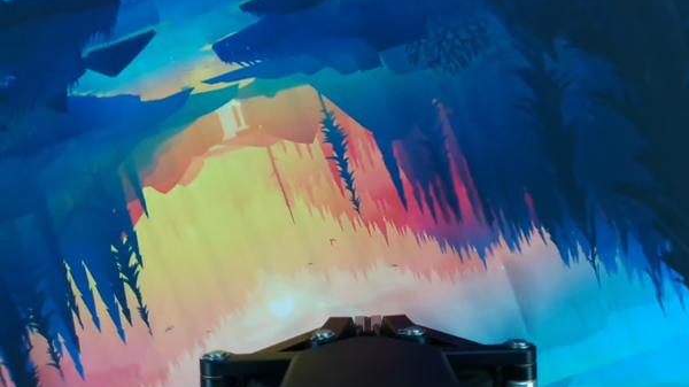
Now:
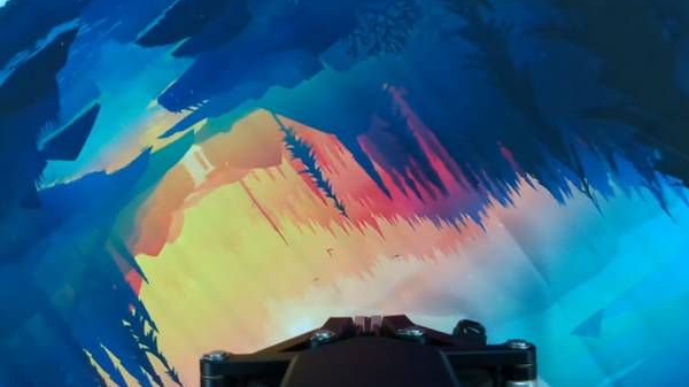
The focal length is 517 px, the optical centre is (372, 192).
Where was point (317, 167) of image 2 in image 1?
[346, 157]
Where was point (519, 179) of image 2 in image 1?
[533, 229]
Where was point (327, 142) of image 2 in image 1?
[362, 137]
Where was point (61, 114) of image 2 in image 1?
[114, 29]
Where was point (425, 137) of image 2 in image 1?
[457, 161]
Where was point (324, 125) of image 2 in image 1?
[364, 120]
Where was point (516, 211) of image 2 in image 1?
[520, 258]
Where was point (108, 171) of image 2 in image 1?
[143, 98]
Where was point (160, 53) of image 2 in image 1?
[228, 1]
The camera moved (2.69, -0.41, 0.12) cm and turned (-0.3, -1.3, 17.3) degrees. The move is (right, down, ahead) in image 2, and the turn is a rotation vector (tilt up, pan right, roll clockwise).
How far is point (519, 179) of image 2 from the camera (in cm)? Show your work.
In image 1: (533, 229)
Lens distortion: small
Corrected for the turn = (533, 229) rotated by (0.3, 1.3, -17.3) degrees = (549, 175)
Parallax in x = 549 − 519 = 30 px
Pixels from centre = 549 − 372 = 177 px
Depth = (focal length × move right − pixels from centre × move ahead) / parallax = (517 × 2.69 − 177 × 0.12) / 30 = (1390.73 − 21.24) / 30 = 1369.49 / 30 = 45.6 cm
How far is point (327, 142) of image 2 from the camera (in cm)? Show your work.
In image 1: (362, 137)
Lens distortion: small
Corrected for the turn = (362, 137) rotated by (0.3, 1.3, -17.3) degrees = (357, 138)
Parallax in x = 357 − 327 = 30 px
Pixels from centre = 357 − 372 = -15 px
Depth = (focal length × move right − pixels from centre × move ahead) / parallax = (517 × 2.69 − (-15) × 0.12) / 30 = (1390.73 − (-1.8)) / 30 = 1392.53 / 30 = 46.4 cm
